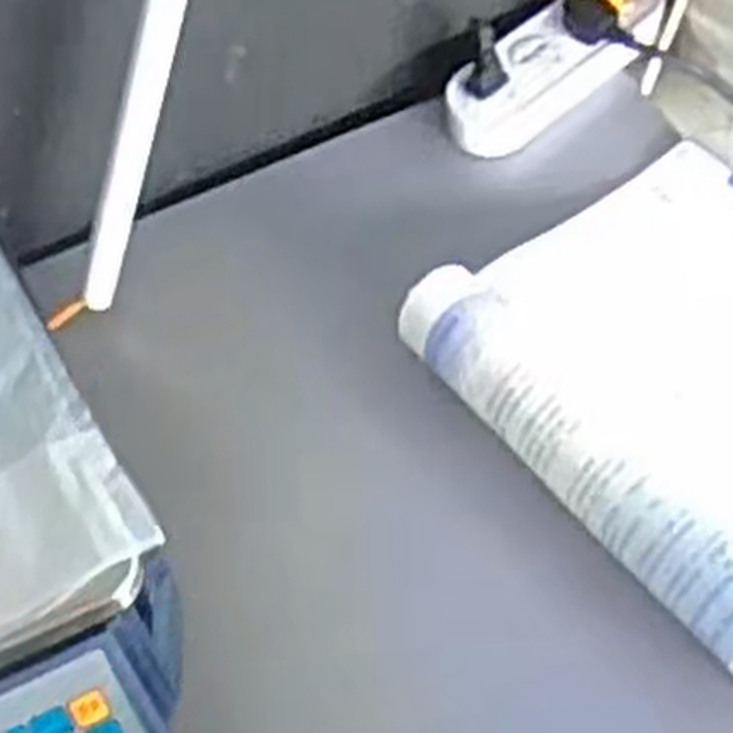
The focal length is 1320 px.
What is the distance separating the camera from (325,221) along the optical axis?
2.725ft

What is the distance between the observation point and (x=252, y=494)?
80.8 centimetres

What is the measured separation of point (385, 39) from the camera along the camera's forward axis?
89.3 cm

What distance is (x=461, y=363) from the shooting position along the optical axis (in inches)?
29.19

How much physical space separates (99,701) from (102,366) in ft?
0.979

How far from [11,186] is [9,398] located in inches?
9.94

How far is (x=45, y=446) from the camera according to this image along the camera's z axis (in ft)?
1.927

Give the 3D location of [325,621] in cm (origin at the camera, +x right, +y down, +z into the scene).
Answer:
(-2.5, 15.5, 78.8)

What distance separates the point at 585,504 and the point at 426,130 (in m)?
0.303

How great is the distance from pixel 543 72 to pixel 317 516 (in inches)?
12.99

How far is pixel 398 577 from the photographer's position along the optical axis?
0.781 meters

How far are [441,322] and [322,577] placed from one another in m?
0.173

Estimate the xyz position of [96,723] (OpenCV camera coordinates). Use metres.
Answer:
(-0.118, 0.155, 0.564)

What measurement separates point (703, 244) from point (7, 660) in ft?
1.650

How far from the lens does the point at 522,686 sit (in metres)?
0.741

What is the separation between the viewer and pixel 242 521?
2.647 ft

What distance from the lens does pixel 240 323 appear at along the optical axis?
2.696 feet

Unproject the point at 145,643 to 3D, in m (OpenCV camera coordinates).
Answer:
(-0.109, 0.137, 0.644)
